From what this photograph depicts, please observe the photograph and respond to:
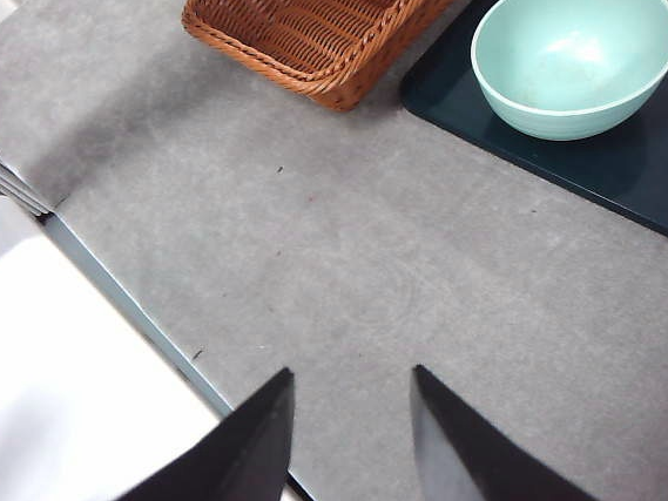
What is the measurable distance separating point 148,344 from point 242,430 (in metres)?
0.324

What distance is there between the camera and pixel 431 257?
0.353 metres

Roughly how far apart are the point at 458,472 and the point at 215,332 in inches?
12.35

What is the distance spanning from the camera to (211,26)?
0.480 m

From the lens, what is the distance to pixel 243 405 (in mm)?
102

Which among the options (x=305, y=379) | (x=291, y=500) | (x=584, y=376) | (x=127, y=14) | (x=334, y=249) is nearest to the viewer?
(x=584, y=376)

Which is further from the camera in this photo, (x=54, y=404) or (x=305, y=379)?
(x=54, y=404)

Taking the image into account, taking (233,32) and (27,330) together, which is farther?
(233,32)

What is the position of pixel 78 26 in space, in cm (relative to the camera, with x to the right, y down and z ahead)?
(-29.3, -25.8, 62.3)

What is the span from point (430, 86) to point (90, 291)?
1.036 feet

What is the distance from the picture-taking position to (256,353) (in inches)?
14.18

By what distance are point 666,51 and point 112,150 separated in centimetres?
44.8

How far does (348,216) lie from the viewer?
389 mm

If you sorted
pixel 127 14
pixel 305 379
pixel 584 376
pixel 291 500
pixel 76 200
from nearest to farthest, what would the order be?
1. pixel 584 376
2. pixel 291 500
3. pixel 305 379
4. pixel 76 200
5. pixel 127 14

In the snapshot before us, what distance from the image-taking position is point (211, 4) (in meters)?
0.475

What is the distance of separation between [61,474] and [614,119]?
1.377 ft

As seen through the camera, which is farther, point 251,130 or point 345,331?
point 251,130

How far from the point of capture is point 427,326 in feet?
1.088

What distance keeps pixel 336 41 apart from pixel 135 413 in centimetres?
33.9

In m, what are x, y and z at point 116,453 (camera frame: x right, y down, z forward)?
(-0.143, 0.135, 0.355)

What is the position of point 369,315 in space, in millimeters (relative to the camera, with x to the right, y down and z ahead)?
(23, 43, 347)

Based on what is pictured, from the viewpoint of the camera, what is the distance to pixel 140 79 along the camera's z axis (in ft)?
1.776

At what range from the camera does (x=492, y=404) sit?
300 millimetres
